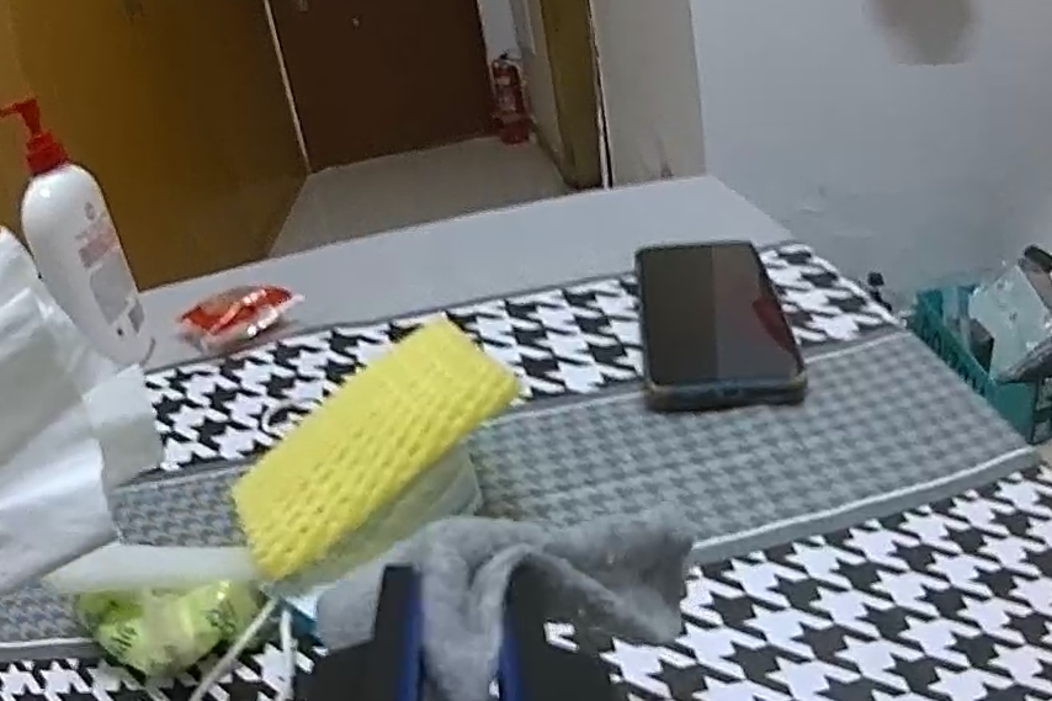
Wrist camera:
If someone at the camera is told to take the leftmost of the two, which do they pick, the dark phone or the yellow sponge? -> the yellow sponge
Which way should the dark phone slide to reach the nearer side edge of the photo, right or left? -> right
